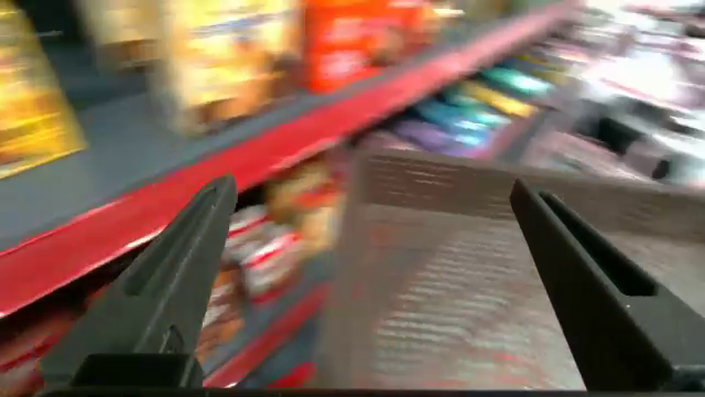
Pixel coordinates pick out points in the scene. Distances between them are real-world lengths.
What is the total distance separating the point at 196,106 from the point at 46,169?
0.141 metres

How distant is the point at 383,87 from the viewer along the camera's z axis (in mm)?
521

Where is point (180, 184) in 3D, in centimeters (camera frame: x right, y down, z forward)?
(-16.1, -1.2, 33.8)

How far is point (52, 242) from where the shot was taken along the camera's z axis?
27.0 cm

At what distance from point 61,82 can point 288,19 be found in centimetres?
28.5

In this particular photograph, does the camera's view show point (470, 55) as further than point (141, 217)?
Yes

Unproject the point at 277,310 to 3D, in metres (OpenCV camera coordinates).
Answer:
(-0.164, 0.249, 0.794)

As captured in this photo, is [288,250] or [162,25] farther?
[288,250]

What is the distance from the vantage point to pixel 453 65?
0.631 meters

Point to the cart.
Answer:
(463,275)

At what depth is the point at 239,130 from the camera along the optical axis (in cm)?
39.5

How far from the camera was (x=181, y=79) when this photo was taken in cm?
31.3

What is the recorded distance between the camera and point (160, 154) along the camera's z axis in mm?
357

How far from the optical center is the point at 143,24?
414 millimetres

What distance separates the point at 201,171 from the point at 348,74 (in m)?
0.236

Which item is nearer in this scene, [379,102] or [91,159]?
[91,159]

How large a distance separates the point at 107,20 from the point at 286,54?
197 millimetres

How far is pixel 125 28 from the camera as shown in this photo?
0.404m
